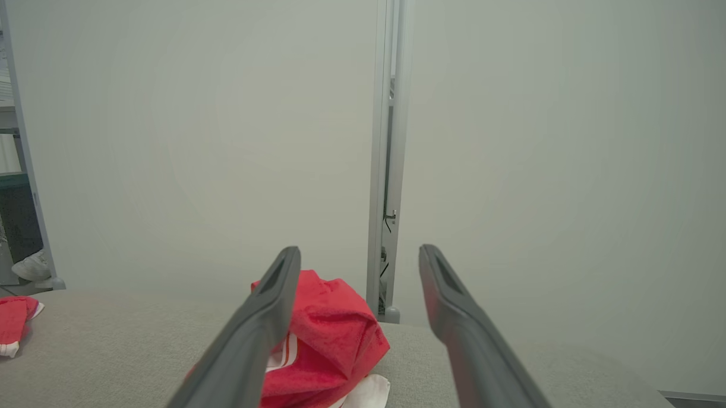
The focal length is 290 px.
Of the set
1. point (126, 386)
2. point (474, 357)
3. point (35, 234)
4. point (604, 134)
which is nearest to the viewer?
point (474, 357)

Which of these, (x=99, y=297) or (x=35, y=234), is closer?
(x=99, y=297)

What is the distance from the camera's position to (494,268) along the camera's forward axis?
2.287 feet

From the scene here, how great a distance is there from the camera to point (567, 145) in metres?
0.636

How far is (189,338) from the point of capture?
1.239 ft

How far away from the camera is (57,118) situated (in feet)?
2.446

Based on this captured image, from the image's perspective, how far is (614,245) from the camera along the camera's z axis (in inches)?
25.67

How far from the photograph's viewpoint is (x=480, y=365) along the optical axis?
0.063 m

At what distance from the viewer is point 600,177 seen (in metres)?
0.636

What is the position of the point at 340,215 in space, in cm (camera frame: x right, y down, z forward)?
(-5.7, 3.0, 71.6)

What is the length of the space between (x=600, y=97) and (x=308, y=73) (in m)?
0.613

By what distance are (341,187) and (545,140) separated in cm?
45.4

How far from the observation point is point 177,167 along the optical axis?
0.736m

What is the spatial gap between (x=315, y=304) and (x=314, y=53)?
593 mm

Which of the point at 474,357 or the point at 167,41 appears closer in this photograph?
the point at 474,357

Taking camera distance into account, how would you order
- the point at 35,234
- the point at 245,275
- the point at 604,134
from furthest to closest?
the point at 35,234, the point at 245,275, the point at 604,134

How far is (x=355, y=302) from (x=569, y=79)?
654 mm

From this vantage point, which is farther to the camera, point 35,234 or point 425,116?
point 35,234

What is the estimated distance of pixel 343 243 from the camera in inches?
28.60

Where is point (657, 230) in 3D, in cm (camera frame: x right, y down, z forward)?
(64.6, 5.8, 63.5)

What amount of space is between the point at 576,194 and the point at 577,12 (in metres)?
0.361

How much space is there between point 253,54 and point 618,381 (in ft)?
2.836

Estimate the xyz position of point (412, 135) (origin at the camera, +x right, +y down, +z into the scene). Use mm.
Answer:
(109, -153, 677)
